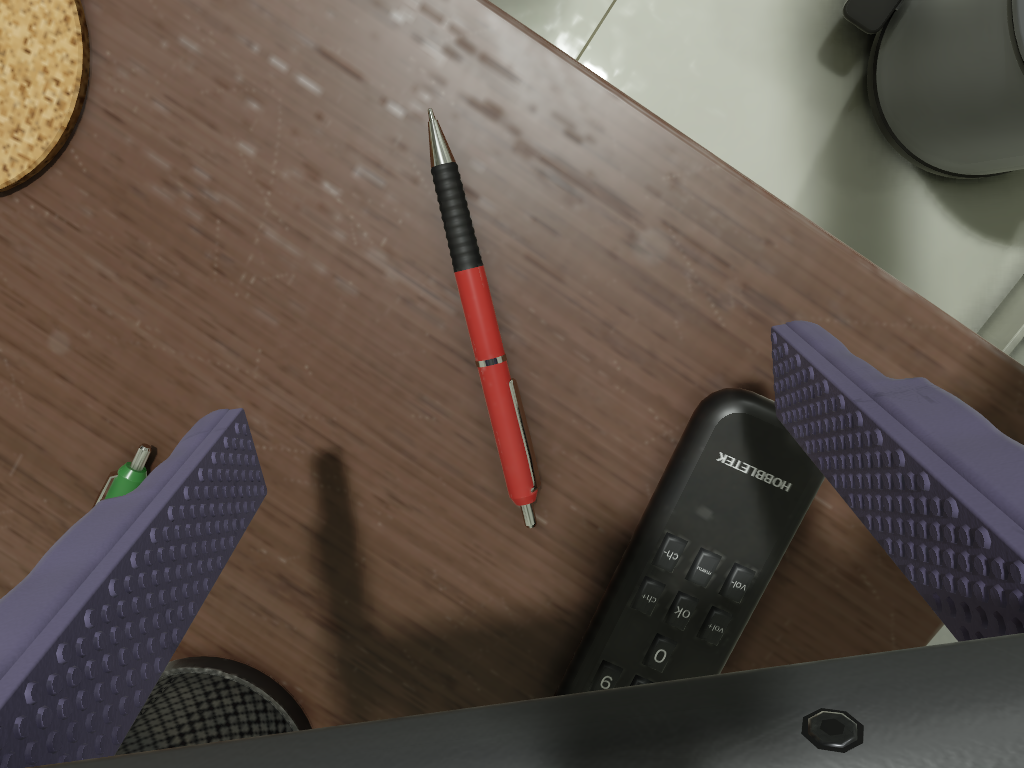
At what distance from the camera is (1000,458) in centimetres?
12.4

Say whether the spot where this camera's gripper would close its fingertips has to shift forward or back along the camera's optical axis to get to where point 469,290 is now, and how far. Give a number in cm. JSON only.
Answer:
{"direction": "forward", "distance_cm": 6.3}

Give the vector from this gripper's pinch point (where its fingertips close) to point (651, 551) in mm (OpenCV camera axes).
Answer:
(46, 48, 66)

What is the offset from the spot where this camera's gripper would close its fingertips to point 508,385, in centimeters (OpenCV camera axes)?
(-0.1, -0.6, 7.0)

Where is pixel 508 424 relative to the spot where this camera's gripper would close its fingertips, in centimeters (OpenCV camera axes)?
(-0.1, 0.7, 7.0)

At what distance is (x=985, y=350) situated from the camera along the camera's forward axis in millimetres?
271

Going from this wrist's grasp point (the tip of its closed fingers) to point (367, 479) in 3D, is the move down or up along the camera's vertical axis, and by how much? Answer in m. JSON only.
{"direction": "down", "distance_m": 0.027}

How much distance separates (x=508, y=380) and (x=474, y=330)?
20 millimetres

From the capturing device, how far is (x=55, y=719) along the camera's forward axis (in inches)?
4.64

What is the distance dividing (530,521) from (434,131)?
0.13 m

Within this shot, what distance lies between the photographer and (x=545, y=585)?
0.975 ft

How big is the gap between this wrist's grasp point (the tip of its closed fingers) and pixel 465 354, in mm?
81

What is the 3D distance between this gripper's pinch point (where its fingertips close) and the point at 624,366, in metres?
0.08

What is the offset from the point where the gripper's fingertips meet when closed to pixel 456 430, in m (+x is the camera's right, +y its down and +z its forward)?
(-0.019, 0.009, 0.082)

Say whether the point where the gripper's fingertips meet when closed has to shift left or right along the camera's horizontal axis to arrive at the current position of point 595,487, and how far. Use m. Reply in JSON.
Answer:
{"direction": "right", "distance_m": 0.029}

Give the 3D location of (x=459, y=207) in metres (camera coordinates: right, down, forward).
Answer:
(-0.017, -0.056, 0.269)

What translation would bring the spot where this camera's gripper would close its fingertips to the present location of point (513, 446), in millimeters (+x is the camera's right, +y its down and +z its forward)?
(1, 14, 71)

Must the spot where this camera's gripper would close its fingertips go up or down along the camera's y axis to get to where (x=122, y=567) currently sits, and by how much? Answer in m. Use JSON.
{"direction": "down", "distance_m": 0.024}

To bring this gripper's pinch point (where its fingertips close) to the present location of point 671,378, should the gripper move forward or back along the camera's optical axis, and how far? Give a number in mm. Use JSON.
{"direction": "forward", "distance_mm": 73}
